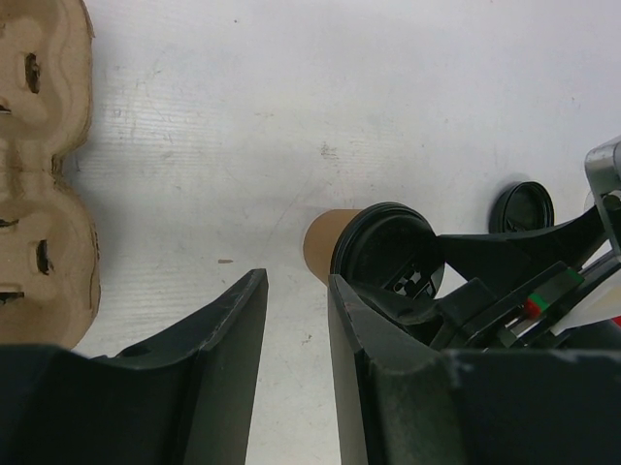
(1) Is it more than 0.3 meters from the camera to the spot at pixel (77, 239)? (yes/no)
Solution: No.
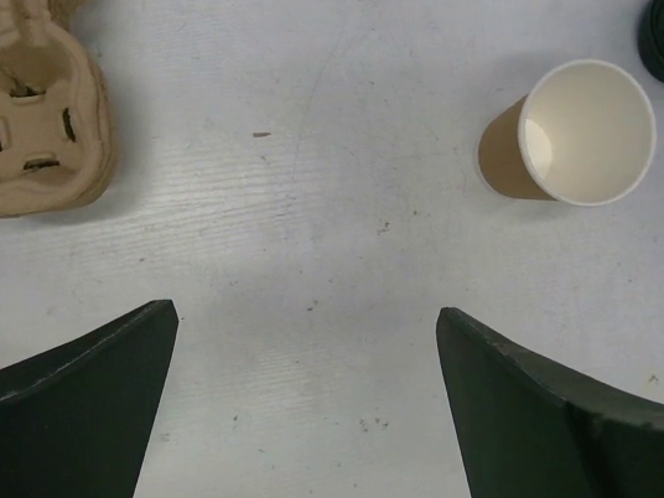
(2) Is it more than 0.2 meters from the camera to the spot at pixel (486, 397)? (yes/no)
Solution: No.
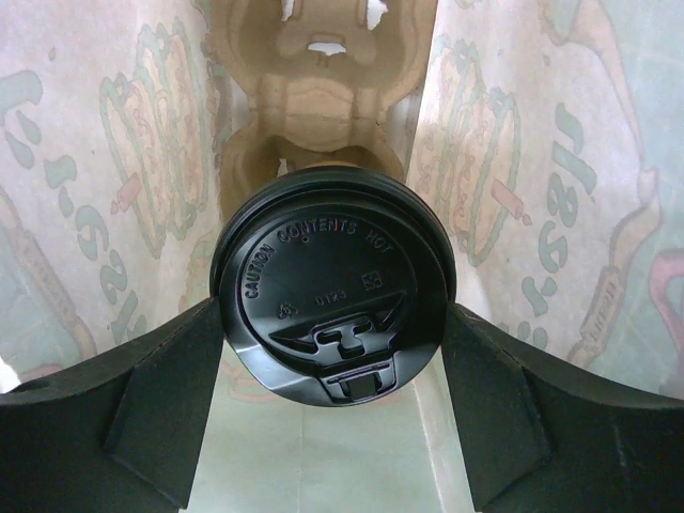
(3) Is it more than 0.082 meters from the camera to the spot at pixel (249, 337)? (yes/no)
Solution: Yes.
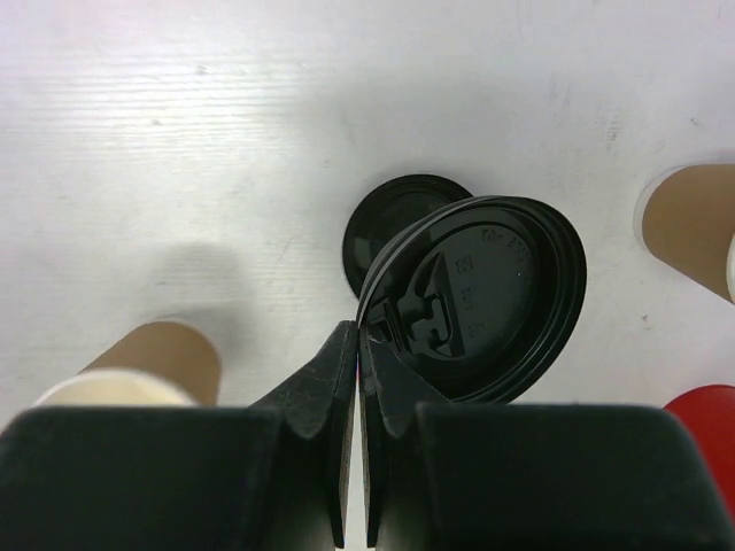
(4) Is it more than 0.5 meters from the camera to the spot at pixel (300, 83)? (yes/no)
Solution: No.
